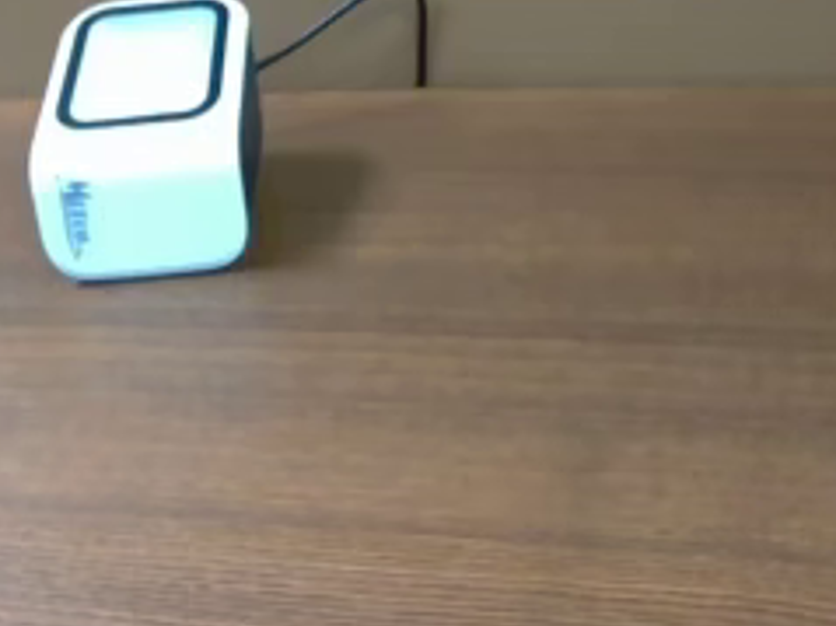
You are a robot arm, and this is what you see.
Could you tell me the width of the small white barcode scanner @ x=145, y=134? 0.094m
